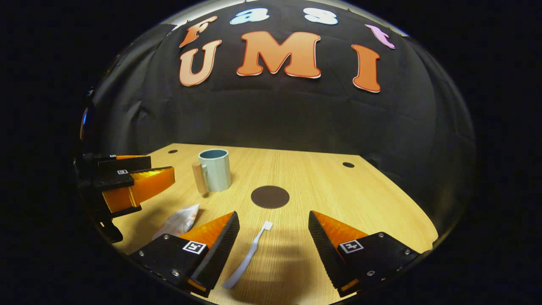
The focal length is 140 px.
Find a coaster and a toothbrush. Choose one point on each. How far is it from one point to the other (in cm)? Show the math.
Coaster: pixel (270, 197), depth ≈ 28.5 cm
Toothbrush: pixel (248, 257), depth ≈ 13.9 cm
Difference across the image ≈ 6.8 cm
Depth difference = 28.5 − 13.9 = 14.6 cm
Straight-line distance = √(difference across the image² + depth difference²) = √(6.8² + 14.6²) = 16.1 cm
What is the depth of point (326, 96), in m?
0.466
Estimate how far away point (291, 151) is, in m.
0.581
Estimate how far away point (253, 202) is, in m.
0.269
